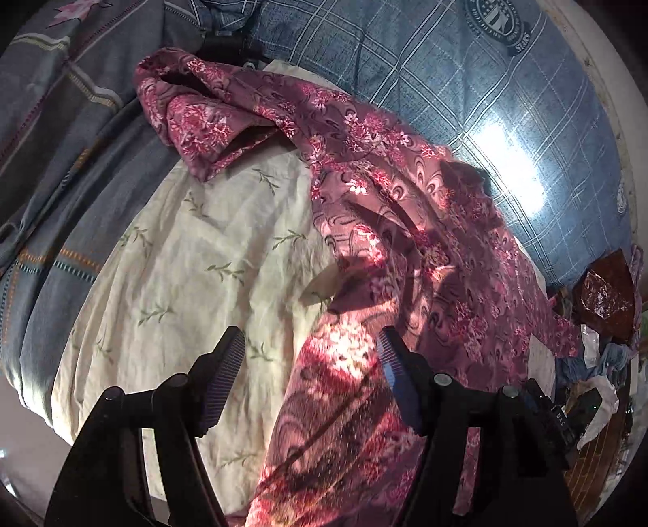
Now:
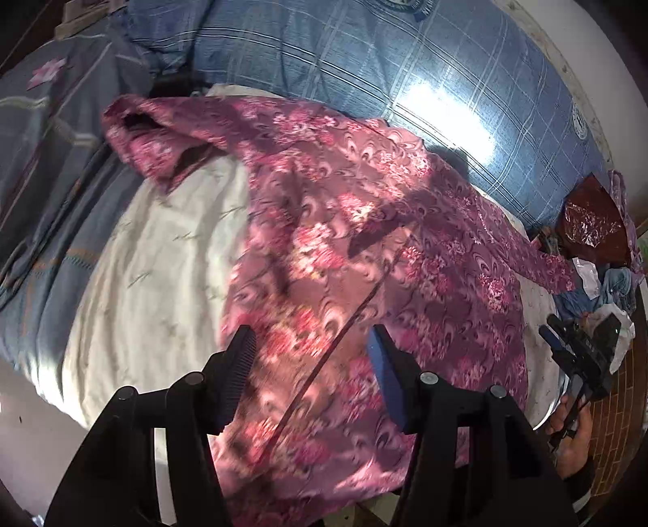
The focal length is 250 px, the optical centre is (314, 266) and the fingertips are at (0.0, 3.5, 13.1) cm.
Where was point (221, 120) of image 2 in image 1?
[283, 102]
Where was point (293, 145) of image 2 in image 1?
[365, 156]
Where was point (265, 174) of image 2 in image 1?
[333, 184]
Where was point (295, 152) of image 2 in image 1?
[367, 165]
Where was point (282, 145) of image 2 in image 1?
[353, 153]
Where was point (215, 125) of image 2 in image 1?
[277, 107]
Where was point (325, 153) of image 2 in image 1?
[397, 174]
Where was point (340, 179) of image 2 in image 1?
[415, 205]
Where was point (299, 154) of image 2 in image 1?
[371, 169]
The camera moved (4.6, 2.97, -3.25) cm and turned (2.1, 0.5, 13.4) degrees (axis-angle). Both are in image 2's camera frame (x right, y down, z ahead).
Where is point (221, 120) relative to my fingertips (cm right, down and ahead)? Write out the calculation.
Match in image 1: (283, 102)
Lens distortion: too large to triangulate
Depth by eye ≈ 23.1 cm
Right of the camera ≈ -10.3 cm
Down from the camera ≈ -16.3 cm
Offset = (right, down, depth) - fingertips = (-10.3, -16.3, 23.1) - (0.0, 3.5, 13.1) = (-10.3, -19.8, 10.0) cm
Between the fingers? no
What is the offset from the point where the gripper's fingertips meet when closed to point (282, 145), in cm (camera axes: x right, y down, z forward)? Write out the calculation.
Match in image 1: (353, 153)
Lens distortion: too large to triangulate
Depth by eye ≈ 25.2 cm
Right of the camera ≈ -3.5 cm
Down from the camera ≈ -13.3 cm
Offset = (right, down, depth) - fingertips = (-3.5, -13.3, 25.2) - (0.0, 3.5, 13.1) = (-3.5, -16.8, 12.1) cm
Between the fingers? no
